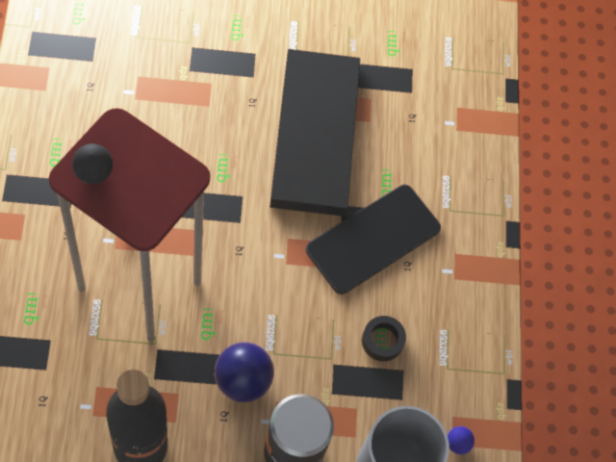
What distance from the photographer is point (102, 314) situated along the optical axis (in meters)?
1.449

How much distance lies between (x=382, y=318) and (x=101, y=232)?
1.135ft

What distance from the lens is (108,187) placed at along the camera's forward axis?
119.9 centimetres

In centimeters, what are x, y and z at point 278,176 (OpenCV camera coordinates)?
(-3.5, -6.5, 151.2)

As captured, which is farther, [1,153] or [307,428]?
[1,153]

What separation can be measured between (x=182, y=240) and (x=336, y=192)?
0.631 ft

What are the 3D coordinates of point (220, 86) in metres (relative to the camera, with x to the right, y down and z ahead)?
(-0.109, -0.182, 1.583)

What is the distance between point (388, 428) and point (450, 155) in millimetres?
371

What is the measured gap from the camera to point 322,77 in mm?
1573

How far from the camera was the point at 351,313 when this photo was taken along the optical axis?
1476 mm

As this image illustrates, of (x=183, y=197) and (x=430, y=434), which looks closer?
(x=183, y=197)

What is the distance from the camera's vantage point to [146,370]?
56.18 inches

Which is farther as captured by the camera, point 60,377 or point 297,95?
point 297,95

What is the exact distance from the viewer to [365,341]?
144.4 cm

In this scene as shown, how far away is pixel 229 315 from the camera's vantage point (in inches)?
57.56

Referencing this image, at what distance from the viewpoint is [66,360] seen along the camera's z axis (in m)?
1.423

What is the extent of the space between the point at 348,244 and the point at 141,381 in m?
0.399

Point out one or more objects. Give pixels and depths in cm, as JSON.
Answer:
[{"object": "can", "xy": [298, 430], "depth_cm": 128.9}, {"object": "bottle", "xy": [137, 420], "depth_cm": 122.8}]
